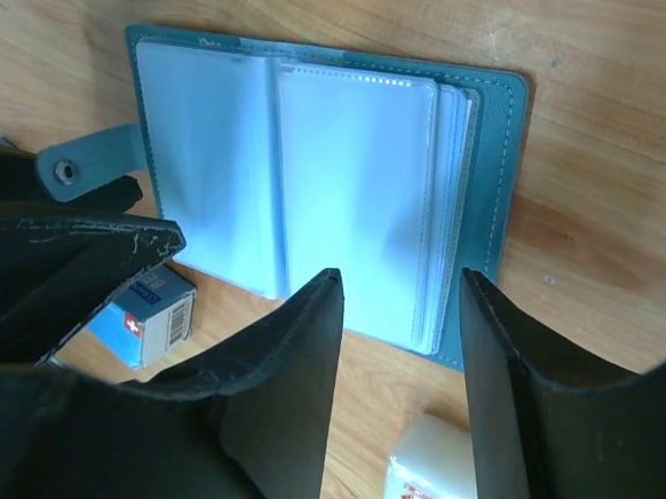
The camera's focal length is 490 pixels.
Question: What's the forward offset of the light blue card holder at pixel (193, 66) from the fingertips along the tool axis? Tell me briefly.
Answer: I'd say 2.8 inches.

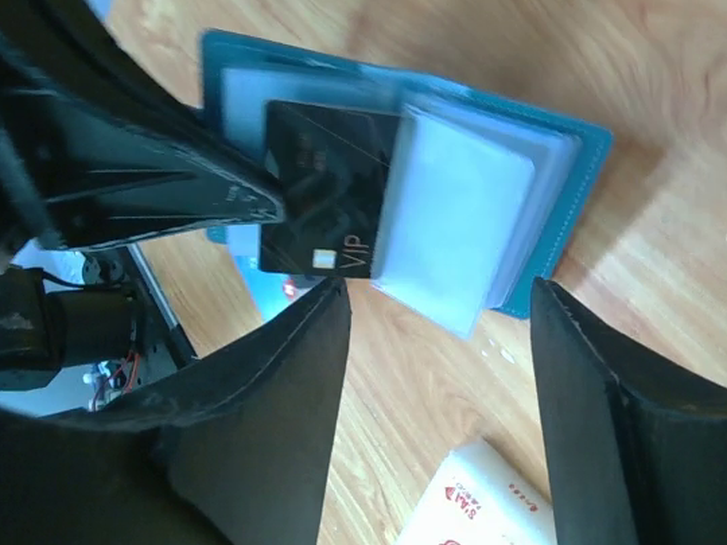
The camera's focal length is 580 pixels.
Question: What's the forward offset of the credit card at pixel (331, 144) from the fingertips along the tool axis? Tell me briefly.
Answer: I'd say 3.1 inches.

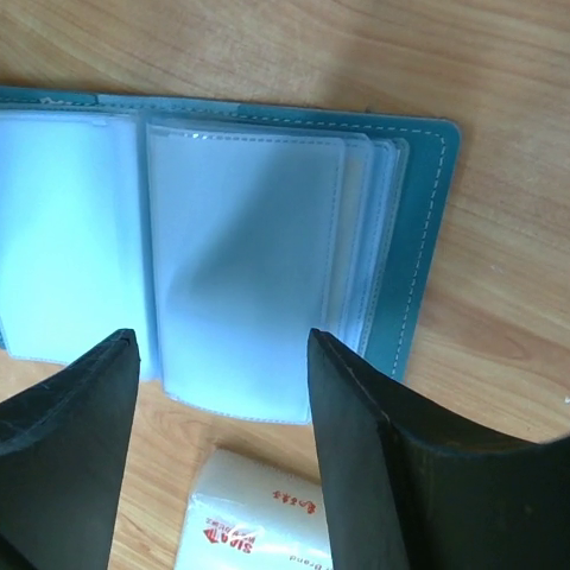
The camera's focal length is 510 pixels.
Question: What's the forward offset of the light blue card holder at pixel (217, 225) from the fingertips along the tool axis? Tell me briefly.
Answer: I'd say 0.9 inches.

